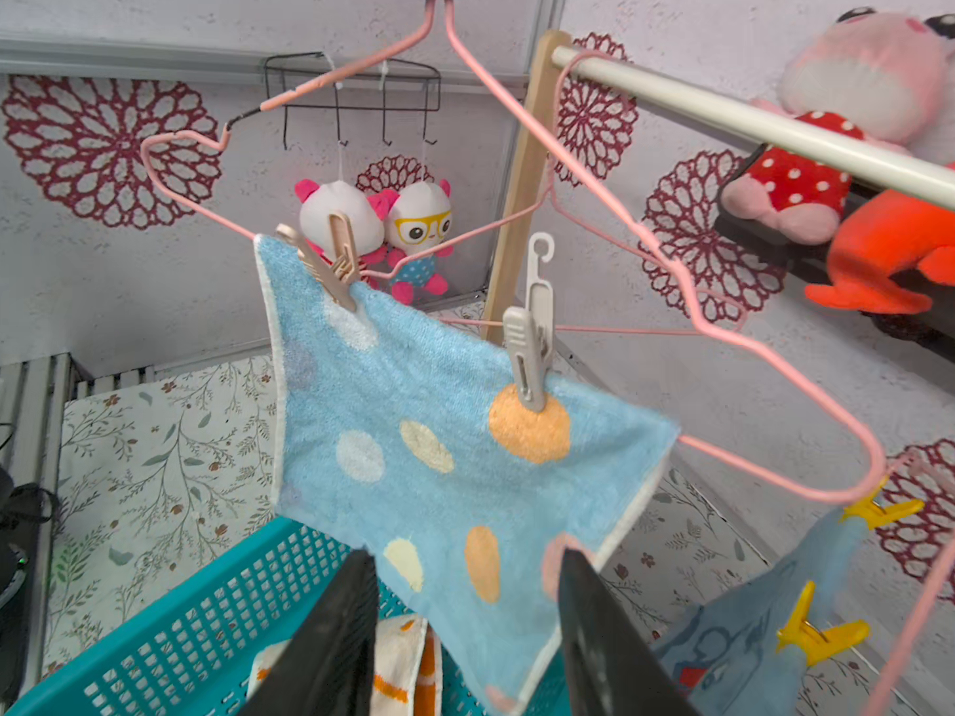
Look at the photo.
Operator: If this photo were rotated 180 degrees, would the small pale clothespin seen at (x=525, y=322) end up to the left or right of the yellow clothespin seen at (x=822, y=644)?
Robot: Right
Operator: In this photo, which way should my eyes move to go from the small pale clothespin seen at (x=525, y=322) to the yellow clothespin seen at (x=822, y=644), right or left?
Robot: Right
